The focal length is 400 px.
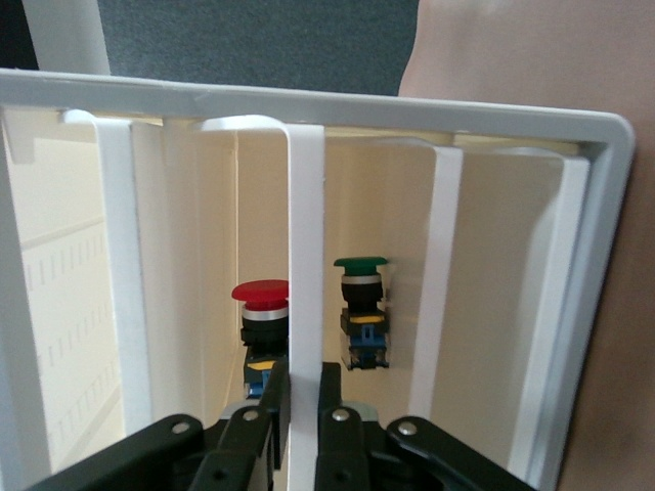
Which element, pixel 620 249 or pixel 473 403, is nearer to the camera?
pixel 620 249

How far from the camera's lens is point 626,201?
18.9 cm

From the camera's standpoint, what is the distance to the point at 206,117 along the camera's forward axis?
0.155 metres

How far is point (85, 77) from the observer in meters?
0.148

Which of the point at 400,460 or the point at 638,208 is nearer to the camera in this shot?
the point at 400,460

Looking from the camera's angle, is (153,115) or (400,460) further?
(153,115)

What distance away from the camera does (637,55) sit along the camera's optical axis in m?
0.188

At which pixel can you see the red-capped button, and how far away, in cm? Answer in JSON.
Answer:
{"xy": [262, 306], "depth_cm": 22.7}

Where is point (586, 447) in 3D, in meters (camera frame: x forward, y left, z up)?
(0.206, -0.134, -0.104)

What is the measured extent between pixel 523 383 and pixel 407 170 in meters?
0.136

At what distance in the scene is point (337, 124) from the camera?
0.162 meters

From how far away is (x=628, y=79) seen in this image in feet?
0.628

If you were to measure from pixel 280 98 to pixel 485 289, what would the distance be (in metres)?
0.190

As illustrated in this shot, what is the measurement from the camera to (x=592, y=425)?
0.204 m

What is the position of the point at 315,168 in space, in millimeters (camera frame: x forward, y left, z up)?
(141, 5, 29)

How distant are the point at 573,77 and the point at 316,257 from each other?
19.6 centimetres

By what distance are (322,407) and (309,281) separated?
44 millimetres

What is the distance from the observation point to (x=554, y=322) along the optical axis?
20.6 cm
